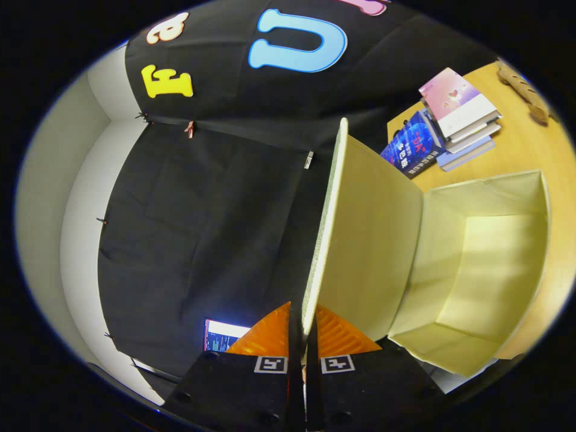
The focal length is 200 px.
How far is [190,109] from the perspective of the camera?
820 mm

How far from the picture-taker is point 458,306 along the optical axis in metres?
0.21

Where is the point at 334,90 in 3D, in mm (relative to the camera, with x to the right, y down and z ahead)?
(170, -575, 616)

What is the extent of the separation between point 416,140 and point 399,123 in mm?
279

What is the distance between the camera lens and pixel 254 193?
947 mm

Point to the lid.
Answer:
(373, 239)

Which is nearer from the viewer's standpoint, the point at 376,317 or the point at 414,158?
the point at 376,317

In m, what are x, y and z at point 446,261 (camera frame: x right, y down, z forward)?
(0.265, 0.087, 0.244)

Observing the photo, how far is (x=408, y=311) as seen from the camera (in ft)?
0.75

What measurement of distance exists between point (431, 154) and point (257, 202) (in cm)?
76.2

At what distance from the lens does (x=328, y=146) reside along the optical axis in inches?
37.73

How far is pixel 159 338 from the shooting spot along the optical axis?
0.67 metres

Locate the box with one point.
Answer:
(491, 264)

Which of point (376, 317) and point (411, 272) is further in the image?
point (411, 272)

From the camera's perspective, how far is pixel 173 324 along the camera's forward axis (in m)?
0.72

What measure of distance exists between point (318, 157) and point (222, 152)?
519 mm

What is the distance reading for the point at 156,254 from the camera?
0.79 meters

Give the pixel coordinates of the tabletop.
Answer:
(521, 150)

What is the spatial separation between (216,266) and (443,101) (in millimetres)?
1066

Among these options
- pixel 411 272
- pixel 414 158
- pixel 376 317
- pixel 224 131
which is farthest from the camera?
pixel 224 131
